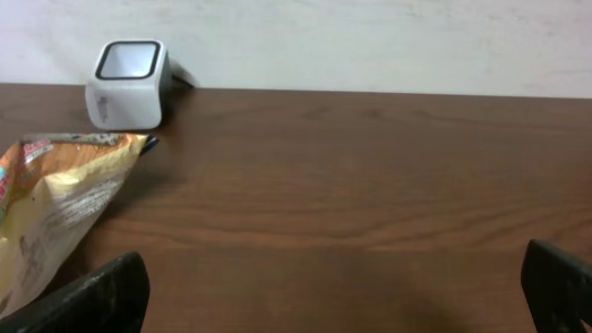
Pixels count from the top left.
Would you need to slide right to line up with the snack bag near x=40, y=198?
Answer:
no
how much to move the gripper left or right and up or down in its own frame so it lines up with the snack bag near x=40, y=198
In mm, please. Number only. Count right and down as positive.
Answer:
-211, 73
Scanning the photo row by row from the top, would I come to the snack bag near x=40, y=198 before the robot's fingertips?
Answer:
yes
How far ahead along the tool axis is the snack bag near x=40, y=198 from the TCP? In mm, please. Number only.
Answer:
152
